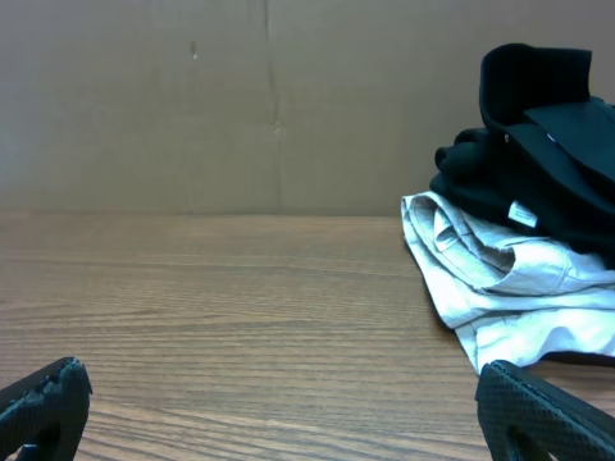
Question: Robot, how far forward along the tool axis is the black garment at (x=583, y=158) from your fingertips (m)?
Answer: about 0.231 m

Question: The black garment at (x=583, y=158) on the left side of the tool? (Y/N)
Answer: N

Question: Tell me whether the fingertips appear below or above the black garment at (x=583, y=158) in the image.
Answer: below

